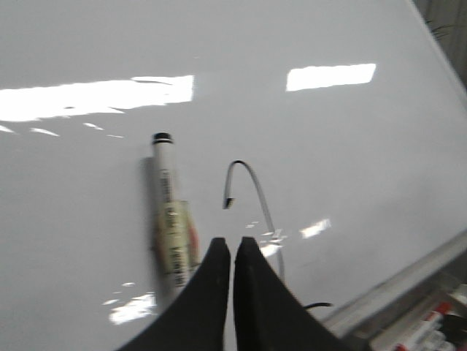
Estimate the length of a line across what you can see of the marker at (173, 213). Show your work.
Physical size ≈ 10.6 cm
Edge pixels: (170, 136), (176, 287)
Size in the image = √((176 - 170)² + (287 - 136)²) = 151 px
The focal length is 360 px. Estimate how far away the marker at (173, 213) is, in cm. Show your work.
Depth = focal length × physical size / size in the image = 360 × 10.6 / 151 = 25.3 cm
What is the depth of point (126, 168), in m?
0.26
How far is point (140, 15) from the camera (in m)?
0.32
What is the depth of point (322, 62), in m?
0.43
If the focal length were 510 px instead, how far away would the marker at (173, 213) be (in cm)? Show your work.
Depth = focal length × physical size / size in the image = 510 × 10.6 / 151 = 35.8 cm
